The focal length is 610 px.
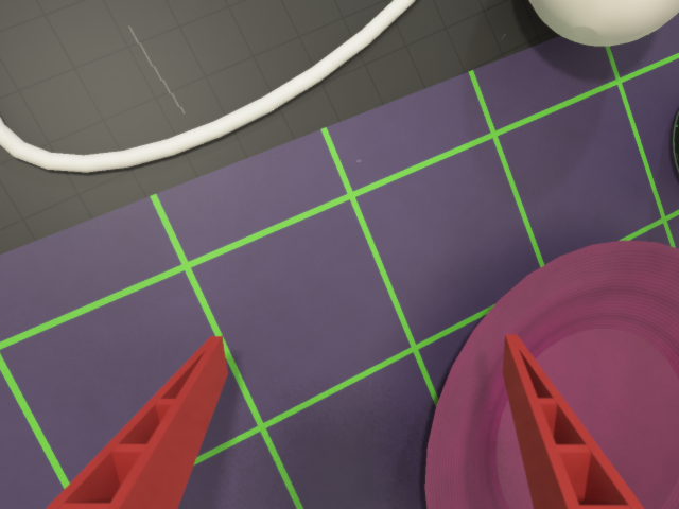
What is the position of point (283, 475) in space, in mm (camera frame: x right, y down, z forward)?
(-18, 73, 202)

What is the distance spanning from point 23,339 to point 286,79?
4.37 inches

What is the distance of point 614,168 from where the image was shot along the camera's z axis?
227 mm

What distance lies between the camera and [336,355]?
0.205 metres

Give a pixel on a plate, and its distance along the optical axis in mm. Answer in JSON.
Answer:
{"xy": [628, 381], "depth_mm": 228}

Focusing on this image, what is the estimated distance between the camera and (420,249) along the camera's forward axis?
210 millimetres

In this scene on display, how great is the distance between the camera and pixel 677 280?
21.7 centimetres

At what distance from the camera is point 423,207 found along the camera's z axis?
210 mm

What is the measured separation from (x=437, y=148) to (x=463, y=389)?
0.082m

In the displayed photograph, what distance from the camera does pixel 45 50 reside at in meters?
0.182

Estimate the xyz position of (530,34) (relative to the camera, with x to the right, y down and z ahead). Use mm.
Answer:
(70, -80, 218)

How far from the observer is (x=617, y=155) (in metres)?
0.228

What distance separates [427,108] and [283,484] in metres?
0.135

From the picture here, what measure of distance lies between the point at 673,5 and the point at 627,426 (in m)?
0.151

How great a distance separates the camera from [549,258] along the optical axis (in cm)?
22.2
